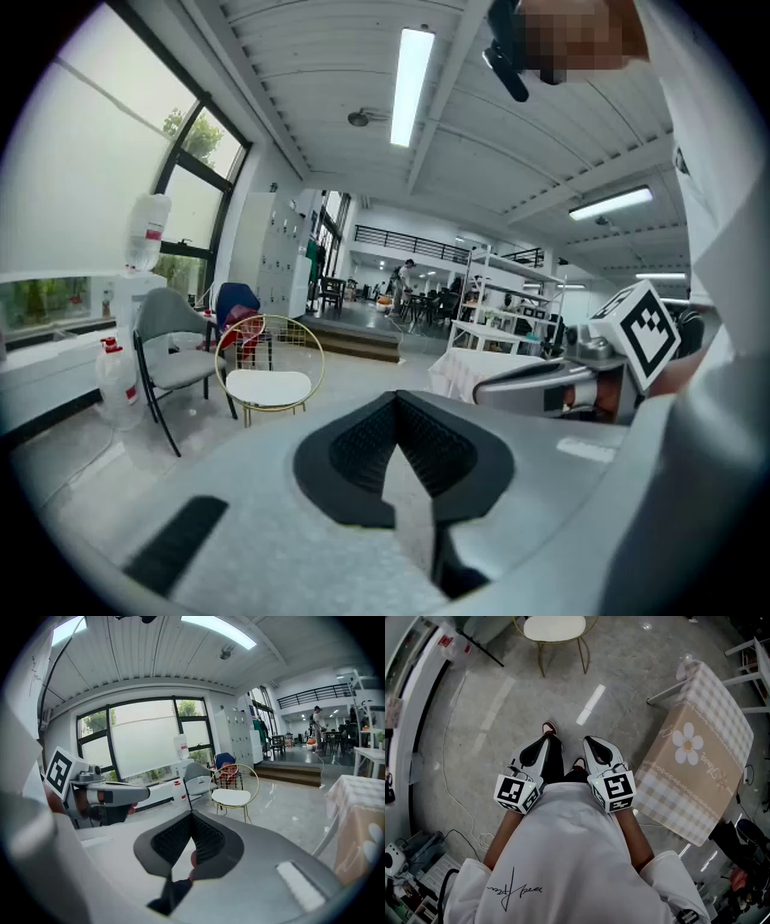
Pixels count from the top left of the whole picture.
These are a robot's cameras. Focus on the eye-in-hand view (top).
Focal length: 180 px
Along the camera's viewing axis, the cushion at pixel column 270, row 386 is 722 mm out.
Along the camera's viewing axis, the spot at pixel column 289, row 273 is 2373 mm out.
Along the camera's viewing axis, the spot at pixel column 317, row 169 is 2577 mm out.
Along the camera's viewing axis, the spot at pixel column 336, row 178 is 2707 mm out.
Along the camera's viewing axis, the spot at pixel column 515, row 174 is 1814 mm out.
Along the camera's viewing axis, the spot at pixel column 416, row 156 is 1860 mm out.
